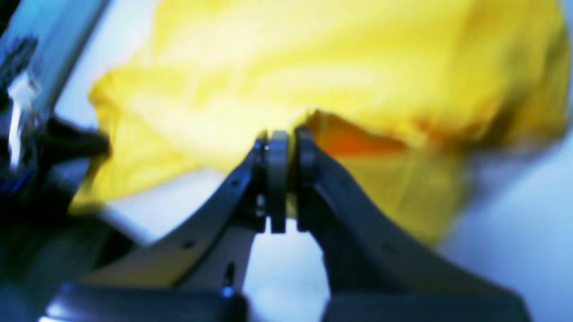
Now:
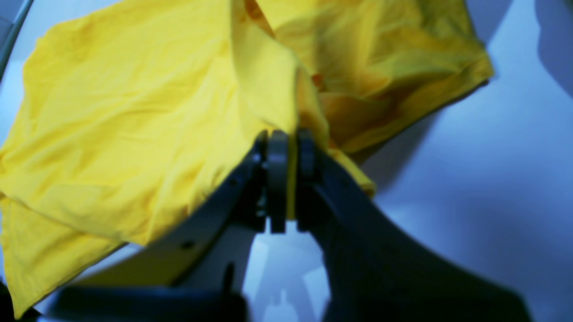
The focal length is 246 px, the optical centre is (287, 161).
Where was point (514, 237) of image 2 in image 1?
out of view
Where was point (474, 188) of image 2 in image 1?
[553, 216]
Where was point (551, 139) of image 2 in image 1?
out of view
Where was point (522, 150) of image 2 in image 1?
out of view
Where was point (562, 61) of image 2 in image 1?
out of view
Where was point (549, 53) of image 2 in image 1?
out of view
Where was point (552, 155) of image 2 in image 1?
out of view
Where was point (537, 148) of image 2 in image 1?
out of view
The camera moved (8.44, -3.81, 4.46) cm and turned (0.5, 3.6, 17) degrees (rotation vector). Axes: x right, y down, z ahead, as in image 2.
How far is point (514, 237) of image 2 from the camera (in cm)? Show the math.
Same point in image 1: out of view, so can't triangulate
Depth by eye ≈ 16.4 cm
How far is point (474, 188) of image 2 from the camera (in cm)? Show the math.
Same point in image 1: (553, 216)
Lens distortion: too large to triangulate
Depth by eye ≈ 17.6 cm
